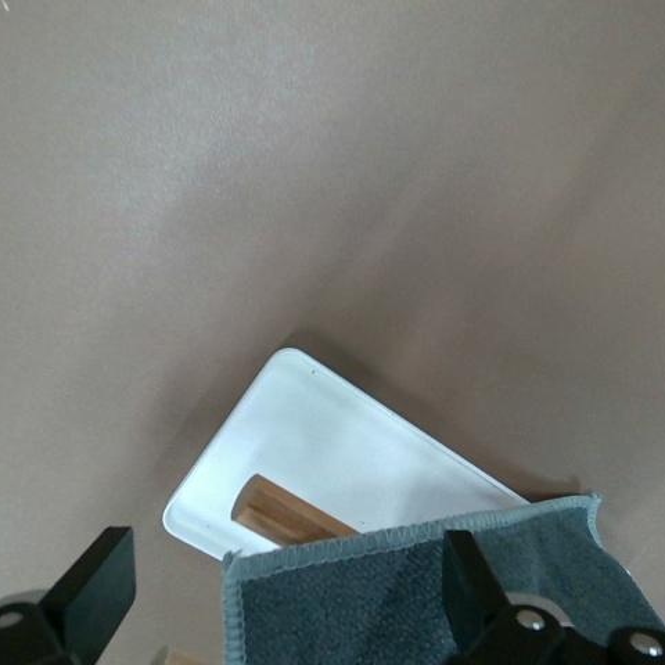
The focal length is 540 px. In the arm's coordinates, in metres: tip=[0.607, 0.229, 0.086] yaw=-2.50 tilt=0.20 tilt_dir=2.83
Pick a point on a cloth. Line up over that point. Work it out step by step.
Cloth: pixel (342, 601)
Where the gripper would land: (290, 541)
Offset right in the image ≈ 0.013 m
Offset up in the image ≈ -0.006 m
Image right, in the arm's axes = (cos(yaw), sin(yaw)) = (cos(-2.50), sin(-2.50)) = (-0.801, -0.598)
Image up, in the arm's axes = (-sin(yaw), cos(yaw)) = (0.598, -0.801)
Move = offset right * image right + offset up * image up = 0.013 * (-0.801, -0.598) + (-0.006) * (0.598, -0.801) = (-0.014, -0.003) m
Target = tip + move = (0.607, 0.229) + (-0.014, -0.003) = (0.593, 0.226) m
Distance to move = sqrt((-0.014)^2 + (-0.003)^2) = 0.014 m
Lined up already (within 0.02 m)? 0.014 < 0.02, so yes
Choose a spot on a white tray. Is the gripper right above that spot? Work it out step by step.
White tray: pixel (302, 428)
Where the gripper would land: (290, 541)
Offset right in the image ≈ 0.011 m
Offset up in the image ≈ -0.005 m, after correcting for the viewing angle (in raw pixels, the point is above the landing spot)
Image right, in the arm's axes = (cos(yaw), sin(yaw)) = (cos(-2.50), sin(-2.50)) = (-0.801, -0.598)
Image up, in the arm's axes = (-sin(yaw), cos(yaw)) = (0.598, -0.801)
Move = offset right * image right + offset up * image up = 0.011 * (-0.801, -0.598) + (-0.005) * (0.598, -0.801) = (-0.012, -0.003) m
Target = tip + move = (0.607, 0.229) + (-0.012, -0.003) = (0.595, 0.226) m
Distance to move = sqrt((-0.012)^2 + (-0.003)^2) = 0.012 m
Lined up (within 0.02 m)? 0.012 < 0.02, so yes
